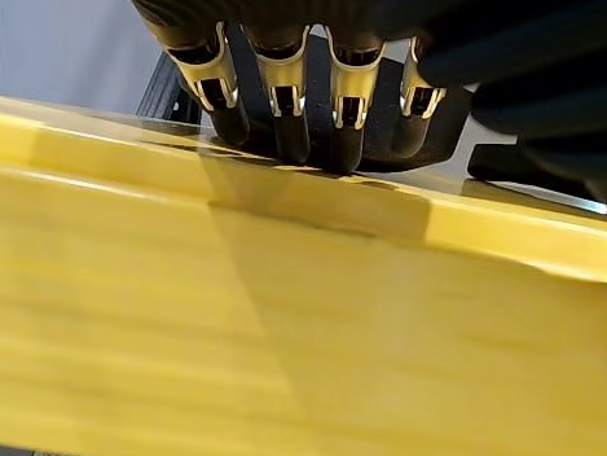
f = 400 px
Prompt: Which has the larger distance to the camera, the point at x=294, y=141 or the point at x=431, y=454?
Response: The point at x=294, y=141 is further.

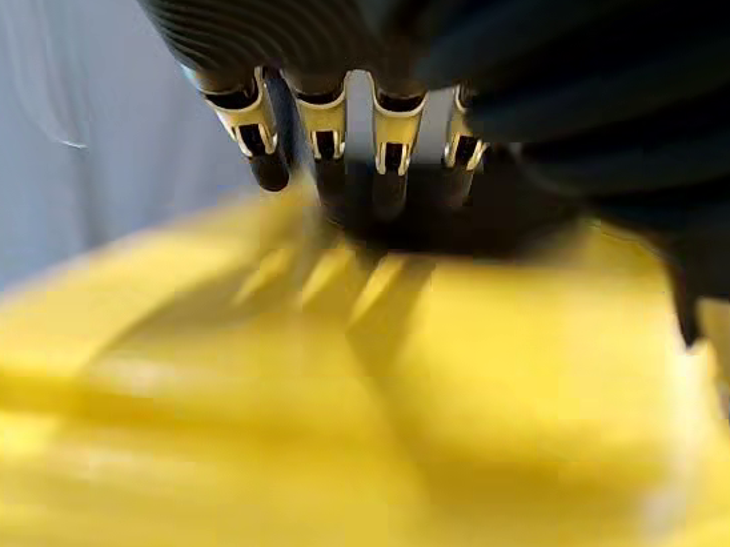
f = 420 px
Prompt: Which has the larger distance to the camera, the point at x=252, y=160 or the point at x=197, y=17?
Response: The point at x=252, y=160 is further.

